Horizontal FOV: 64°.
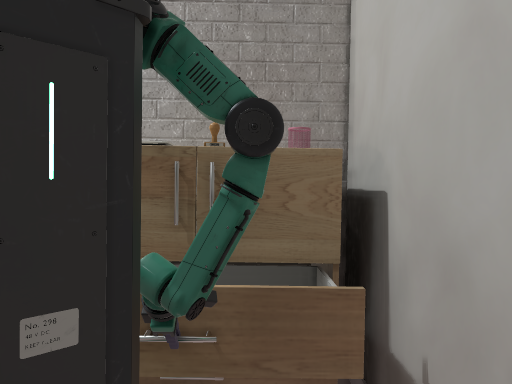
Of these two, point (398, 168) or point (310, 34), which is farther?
point (310, 34)

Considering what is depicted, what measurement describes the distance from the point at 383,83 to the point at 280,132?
682mm

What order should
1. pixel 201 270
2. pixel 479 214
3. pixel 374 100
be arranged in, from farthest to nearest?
1. pixel 374 100
2. pixel 479 214
3. pixel 201 270

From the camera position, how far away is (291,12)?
1548mm

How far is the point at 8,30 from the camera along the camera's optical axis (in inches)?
12.30

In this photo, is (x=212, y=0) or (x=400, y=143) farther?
(x=212, y=0)

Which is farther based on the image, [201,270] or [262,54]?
[262,54]

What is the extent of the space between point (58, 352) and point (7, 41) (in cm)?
25.3

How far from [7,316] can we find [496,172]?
2.115 ft

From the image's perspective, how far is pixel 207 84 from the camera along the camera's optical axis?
60.4cm

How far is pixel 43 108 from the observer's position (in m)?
0.330

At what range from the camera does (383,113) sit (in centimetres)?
115.1

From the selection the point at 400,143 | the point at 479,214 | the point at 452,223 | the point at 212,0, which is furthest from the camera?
the point at 212,0

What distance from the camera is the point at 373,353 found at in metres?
1.208

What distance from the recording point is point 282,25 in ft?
5.082

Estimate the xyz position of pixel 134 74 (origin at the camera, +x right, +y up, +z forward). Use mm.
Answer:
(-116, 112, 390)

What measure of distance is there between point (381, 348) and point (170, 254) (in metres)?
0.641

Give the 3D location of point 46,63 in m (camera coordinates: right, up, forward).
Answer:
(-0.170, 0.104, 0.330)

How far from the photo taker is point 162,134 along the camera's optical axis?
1553mm

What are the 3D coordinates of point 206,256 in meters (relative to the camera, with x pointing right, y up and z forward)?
(-0.074, -0.097, 0.613)

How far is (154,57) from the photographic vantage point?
1.986ft

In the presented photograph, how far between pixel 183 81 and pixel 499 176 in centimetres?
49.2

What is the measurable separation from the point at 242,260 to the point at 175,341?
1.187ft
